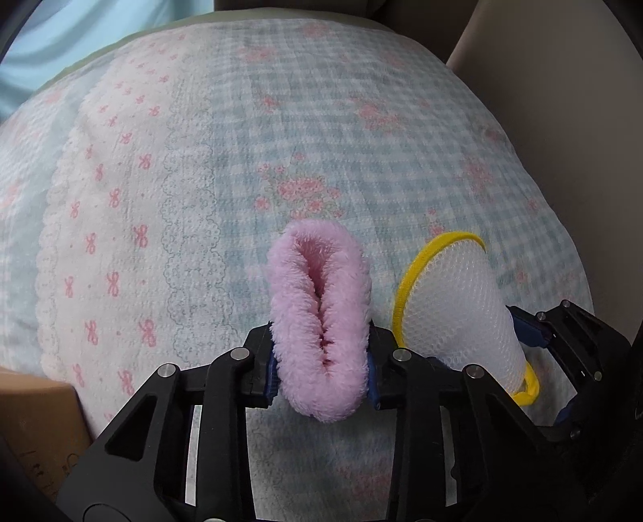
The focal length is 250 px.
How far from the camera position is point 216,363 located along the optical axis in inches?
2.77

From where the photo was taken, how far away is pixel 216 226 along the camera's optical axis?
0.448 feet

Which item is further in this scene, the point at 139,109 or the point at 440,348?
the point at 139,109

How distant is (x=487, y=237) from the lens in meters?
0.167

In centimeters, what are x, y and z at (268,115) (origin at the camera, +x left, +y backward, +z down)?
(4.3, -17.4, -10.4)

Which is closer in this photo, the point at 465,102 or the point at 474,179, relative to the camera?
the point at 474,179

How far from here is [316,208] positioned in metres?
0.151

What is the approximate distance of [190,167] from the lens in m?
0.147

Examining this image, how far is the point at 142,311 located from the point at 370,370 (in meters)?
0.124

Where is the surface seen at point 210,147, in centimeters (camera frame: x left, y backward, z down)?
(8.0, -15.5, -7.1)

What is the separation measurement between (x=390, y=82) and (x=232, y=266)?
25.0 centimetres

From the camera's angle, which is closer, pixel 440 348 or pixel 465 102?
pixel 440 348

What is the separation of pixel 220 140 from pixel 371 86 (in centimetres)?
16.2

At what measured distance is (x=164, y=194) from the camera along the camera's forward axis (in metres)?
0.137

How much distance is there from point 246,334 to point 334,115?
176mm

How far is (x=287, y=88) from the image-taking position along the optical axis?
19.1 cm

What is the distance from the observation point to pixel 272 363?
0.249 ft

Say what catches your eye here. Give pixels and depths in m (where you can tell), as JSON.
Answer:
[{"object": "sponge", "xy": [458, 300], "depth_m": 0.107}, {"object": "folded fluffy pink cloth", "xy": [320, 305], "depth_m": 0.089}, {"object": "quilt", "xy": [282, 140], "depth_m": 0.167}, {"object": "brown cardboard box", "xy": [36, 425]}]
